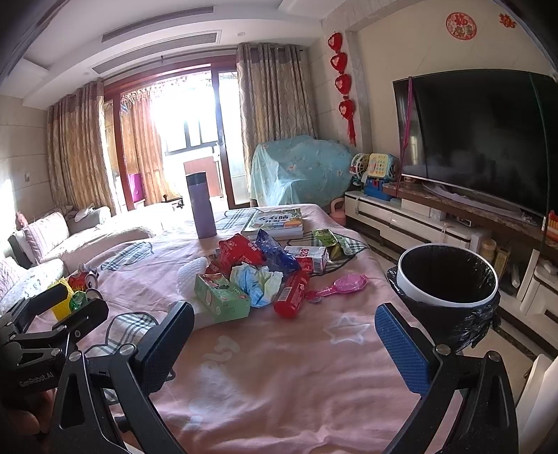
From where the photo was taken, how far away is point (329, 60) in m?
1.910

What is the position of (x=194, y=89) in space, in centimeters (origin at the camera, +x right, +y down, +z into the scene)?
(-143.5, -235.2, 293.6)

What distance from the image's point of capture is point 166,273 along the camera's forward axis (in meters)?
0.441

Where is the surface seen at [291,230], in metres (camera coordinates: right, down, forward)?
(0.031, 0.007, 0.542)

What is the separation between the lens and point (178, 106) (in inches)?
121.42

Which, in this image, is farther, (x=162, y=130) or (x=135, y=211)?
(x=162, y=130)

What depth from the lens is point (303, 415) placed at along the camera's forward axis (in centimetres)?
14.5

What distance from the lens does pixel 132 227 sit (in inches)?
54.31

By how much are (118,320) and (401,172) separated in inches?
62.98

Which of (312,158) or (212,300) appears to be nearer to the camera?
(212,300)

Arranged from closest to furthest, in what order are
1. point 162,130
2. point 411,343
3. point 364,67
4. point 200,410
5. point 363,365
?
1. point 411,343
2. point 200,410
3. point 363,365
4. point 364,67
5. point 162,130

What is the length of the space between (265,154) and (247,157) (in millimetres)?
319

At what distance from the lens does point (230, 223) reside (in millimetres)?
725

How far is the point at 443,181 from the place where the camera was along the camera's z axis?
103.6cm

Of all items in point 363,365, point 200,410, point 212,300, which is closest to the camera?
point 200,410

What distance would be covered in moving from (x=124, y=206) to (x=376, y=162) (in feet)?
9.412

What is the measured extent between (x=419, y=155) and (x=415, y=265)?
1192 millimetres

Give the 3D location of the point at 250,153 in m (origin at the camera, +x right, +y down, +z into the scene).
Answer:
(-0.338, -0.857, 2.427)

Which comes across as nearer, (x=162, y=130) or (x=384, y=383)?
(x=384, y=383)

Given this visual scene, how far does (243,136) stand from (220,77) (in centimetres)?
97.8

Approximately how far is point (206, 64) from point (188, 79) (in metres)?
0.580

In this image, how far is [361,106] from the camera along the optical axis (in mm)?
1673

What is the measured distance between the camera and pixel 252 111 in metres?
2.319
